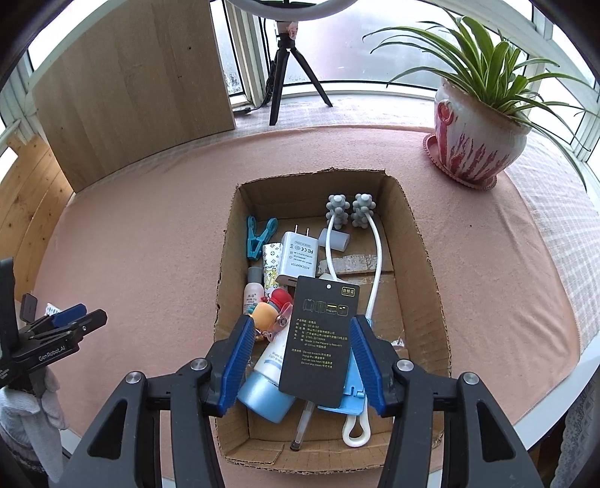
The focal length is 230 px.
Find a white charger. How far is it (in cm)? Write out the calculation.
Pixel: (297, 258)
Opposite edges: (281, 254), (317, 260)
Apparent span = √((317 - 281)² + (260 - 254)²) = 36 px
Physical span ≈ 3.4 cm
Depth = focal length · physical span / apparent span = 230 · 3.4 / 36 = 21.7 cm
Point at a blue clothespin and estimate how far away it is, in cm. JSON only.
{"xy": [259, 240], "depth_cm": 24.3}
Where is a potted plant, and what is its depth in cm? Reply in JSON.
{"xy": [476, 138], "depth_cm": 20.4}
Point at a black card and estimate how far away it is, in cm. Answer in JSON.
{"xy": [321, 339], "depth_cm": 16.6}
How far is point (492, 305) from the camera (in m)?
0.202
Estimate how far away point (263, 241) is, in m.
0.244
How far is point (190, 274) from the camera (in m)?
0.257
